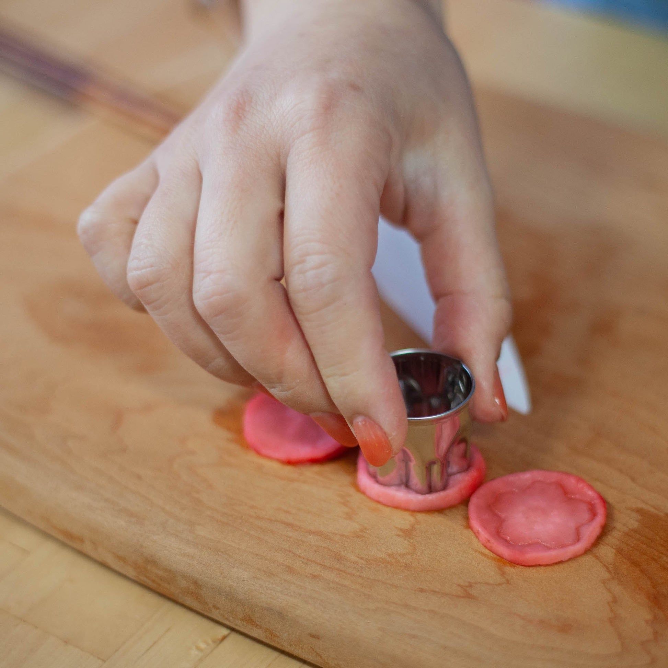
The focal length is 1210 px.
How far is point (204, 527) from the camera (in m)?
0.262
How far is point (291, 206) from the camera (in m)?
0.243
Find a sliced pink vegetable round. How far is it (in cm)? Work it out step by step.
Position in the image: (536, 516)
Edges: (468, 516), (605, 516)
Apparent span = 605 - 468 = 137 px
True span ~ 2.9 cm
Depth = focal length * true span / apparent span = 1210 * 2.9 / 137 = 25.6 cm
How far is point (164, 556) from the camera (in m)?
0.255
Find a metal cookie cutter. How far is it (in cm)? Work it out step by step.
Position in the image: (431, 421)
Edges: (423, 494), (439, 353)
Apparent span = sqrt((439 - 423)**2 + (494 - 353)**2) = 142 px
True span ~ 3.1 cm
Depth = focal length * true span / apparent span = 1210 * 3.1 / 142 = 26.4 cm
